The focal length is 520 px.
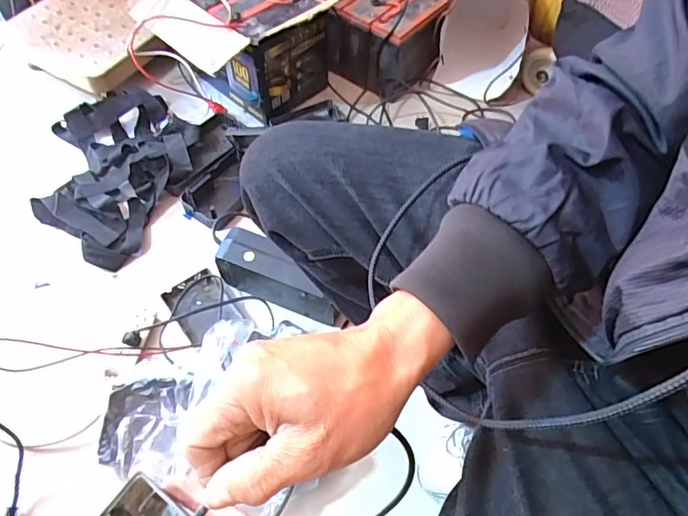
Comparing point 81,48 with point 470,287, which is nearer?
point 470,287

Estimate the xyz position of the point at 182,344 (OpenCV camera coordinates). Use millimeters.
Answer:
(-252, 134, 809)

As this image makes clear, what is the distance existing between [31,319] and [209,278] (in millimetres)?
290

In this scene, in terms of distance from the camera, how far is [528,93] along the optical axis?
1182 mm

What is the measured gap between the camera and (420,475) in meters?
0.737

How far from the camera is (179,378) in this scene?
2.515ft

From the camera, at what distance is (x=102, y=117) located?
1.034 metres

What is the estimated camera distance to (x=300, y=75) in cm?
112.7

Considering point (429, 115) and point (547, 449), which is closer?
point (547, 449)

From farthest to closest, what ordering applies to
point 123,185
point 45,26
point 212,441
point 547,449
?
point 45,26, point 123,185, point 547,449, point 212,441

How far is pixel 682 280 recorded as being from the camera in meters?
0.229

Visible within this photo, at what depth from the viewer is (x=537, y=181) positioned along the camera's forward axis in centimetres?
29.7

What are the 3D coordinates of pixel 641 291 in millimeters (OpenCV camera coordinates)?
(139, 16, 245)

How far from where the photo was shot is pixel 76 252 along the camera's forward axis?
0.918m

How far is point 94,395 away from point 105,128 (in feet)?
1.782

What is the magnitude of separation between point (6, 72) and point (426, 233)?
1078mm

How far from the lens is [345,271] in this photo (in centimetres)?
51.9

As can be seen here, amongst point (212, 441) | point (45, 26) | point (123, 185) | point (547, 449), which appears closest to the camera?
point (212, 441)

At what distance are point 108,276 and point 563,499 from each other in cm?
79.9

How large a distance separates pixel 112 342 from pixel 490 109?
3.024 feet

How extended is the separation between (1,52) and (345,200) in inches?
40.86

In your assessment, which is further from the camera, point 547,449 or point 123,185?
point 123,185

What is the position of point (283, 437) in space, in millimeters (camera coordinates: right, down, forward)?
(-30, 90, 263)
